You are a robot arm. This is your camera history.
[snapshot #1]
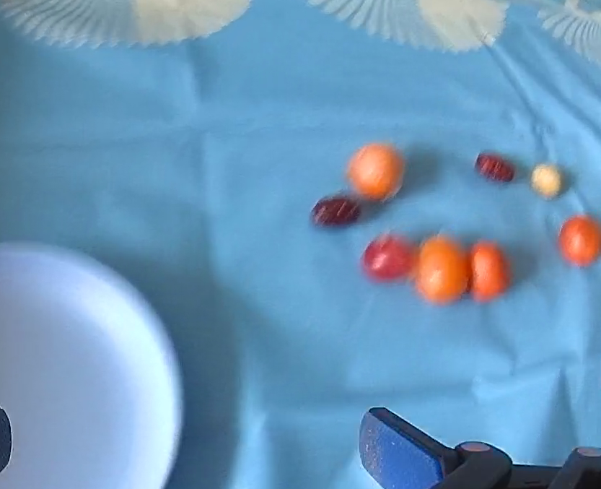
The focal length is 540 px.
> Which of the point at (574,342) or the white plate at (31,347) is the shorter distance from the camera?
white plate at (31,347)
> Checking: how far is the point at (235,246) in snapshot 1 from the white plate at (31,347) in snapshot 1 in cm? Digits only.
13.9
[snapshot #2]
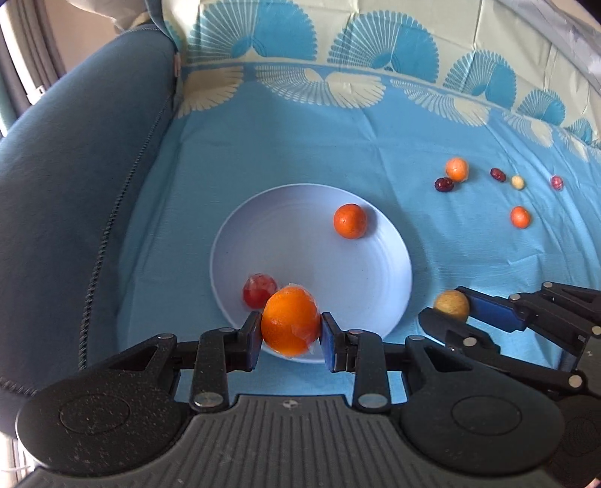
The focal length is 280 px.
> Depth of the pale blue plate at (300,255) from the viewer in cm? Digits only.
28.6
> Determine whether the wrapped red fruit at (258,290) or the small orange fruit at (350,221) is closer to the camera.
wrapped red fruit
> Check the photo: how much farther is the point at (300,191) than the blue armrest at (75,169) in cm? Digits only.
10.9
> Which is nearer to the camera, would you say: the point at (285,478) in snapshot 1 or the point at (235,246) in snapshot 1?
point at (285,478) in snapshot 1
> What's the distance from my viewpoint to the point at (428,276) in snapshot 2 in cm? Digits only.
28.0
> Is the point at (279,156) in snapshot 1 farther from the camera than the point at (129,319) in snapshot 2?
yes
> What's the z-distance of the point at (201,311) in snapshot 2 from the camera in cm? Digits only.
24.6
